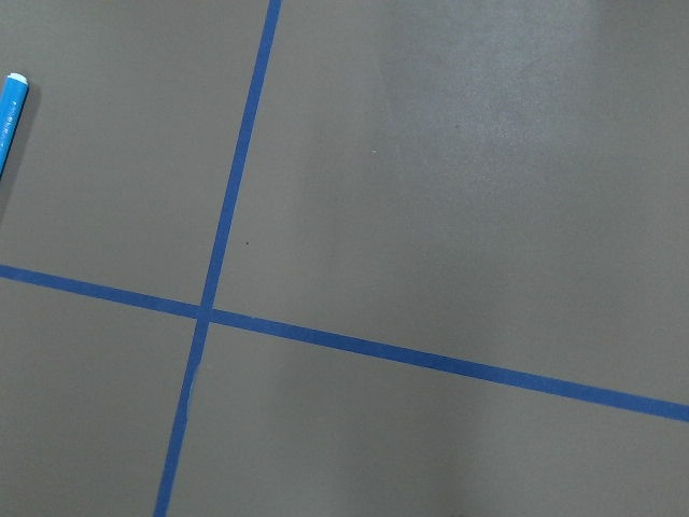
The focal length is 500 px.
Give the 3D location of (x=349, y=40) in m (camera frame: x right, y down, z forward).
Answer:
(0.004, -0.164, 0.377)

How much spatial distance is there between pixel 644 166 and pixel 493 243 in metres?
0.112

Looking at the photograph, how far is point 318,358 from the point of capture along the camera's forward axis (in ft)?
1.156

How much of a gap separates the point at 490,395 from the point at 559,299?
79 millimetres

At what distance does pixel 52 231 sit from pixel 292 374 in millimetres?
227

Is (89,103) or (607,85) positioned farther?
(89,103)

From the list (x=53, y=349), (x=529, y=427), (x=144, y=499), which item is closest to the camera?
(x=529, y=427)

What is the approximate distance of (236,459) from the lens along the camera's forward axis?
13.90 inches

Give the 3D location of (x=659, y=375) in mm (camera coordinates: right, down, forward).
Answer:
(202, 76, 317)

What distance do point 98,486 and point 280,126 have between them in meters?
0.301

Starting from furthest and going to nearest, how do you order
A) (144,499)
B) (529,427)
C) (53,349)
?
(53,349)
(144,499)
(529,427)

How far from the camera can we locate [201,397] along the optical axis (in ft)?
1.188

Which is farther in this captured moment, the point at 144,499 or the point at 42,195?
the point at 42,195

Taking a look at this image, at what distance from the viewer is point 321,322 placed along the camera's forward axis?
355 millimetres

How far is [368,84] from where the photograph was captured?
37.0 centimetres

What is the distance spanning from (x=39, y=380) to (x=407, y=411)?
0.929ft

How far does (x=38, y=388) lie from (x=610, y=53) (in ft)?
1.606

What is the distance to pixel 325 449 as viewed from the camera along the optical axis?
344 millimetres

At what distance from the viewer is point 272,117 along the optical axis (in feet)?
1.244

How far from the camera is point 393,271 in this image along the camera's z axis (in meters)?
0.351

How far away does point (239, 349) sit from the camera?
14.25 inches

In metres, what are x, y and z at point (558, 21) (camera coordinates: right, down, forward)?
(0.152, -0.168, 0.354)
